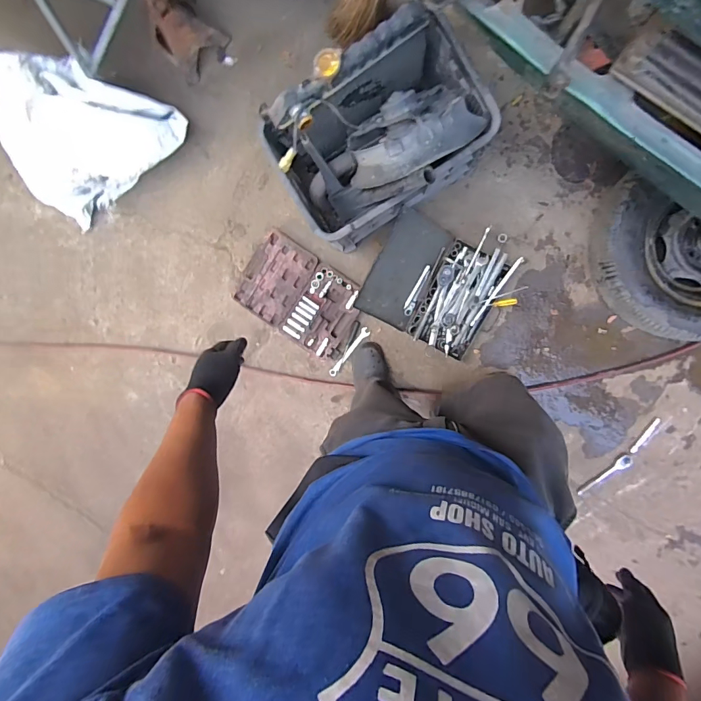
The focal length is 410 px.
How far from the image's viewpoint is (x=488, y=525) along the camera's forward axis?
324 mm

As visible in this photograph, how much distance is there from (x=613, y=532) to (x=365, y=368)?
39.61 inches

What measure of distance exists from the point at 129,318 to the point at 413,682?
1579 millimetres

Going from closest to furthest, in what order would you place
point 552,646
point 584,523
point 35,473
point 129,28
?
point 552,646, point 129,28, point 584,523, point 35,473

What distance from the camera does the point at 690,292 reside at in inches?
45.94

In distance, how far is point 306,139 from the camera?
1037 mm

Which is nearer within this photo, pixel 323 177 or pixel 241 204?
pixel 323 177

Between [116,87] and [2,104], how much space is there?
0.316m

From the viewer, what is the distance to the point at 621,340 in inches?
51.66

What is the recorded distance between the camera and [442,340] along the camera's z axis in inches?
51.80

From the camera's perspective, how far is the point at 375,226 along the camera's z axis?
4.061ft

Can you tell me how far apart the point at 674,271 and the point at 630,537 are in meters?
0.875

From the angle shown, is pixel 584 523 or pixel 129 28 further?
pixel 584 523

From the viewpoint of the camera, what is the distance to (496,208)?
132.1 centimetres

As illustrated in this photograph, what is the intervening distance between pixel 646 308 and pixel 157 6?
1605 millimetres

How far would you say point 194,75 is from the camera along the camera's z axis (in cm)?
137.5

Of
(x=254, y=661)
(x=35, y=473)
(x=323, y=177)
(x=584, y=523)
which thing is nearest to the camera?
(x=254, y=661)

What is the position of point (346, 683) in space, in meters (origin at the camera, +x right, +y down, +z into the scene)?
(-0.002, 0.146, 0.181)

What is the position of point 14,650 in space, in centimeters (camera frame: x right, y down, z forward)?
(-21.0, 18.7, 25.7)

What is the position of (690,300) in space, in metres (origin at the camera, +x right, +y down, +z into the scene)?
(0.942, -0.138, 1.142)

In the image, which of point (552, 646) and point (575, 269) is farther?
point (575, 269)

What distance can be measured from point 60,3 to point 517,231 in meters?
1.388

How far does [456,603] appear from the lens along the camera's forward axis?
0.802ft
